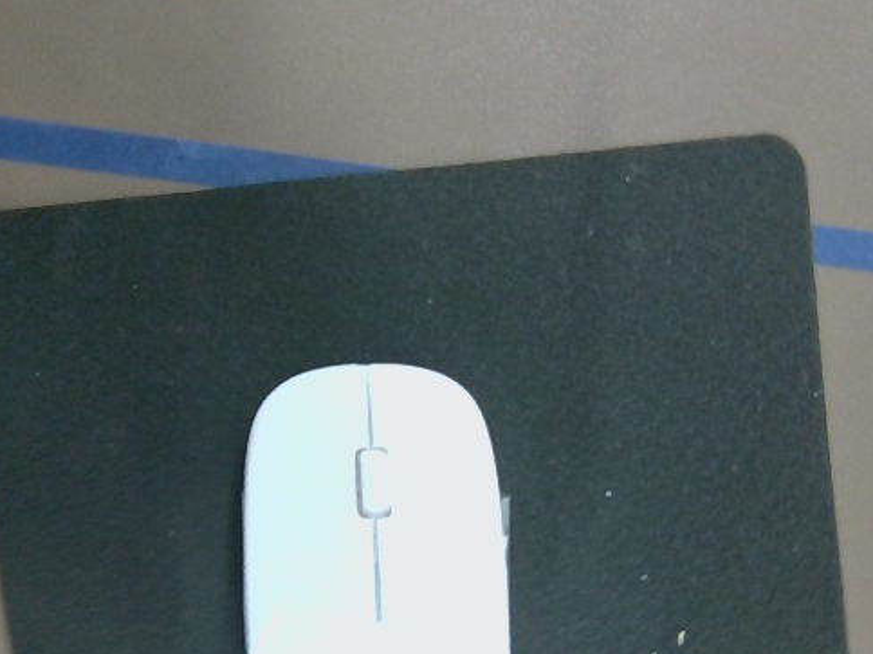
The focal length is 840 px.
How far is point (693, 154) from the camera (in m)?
0.204
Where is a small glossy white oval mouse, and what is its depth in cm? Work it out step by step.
Position in the image: (374, 532)
Edges: (245, 609), (508, 601)
Span in pixels = √((508 − 245)² + (609 − 601)²) = 263 px
True span ≈ 6.1 cm
Depth = focal length × true span ÷ span in pixels = 840 × 6.1 ÷ 263 = 19.5 cm
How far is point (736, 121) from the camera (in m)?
0.205
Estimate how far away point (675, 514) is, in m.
0.210
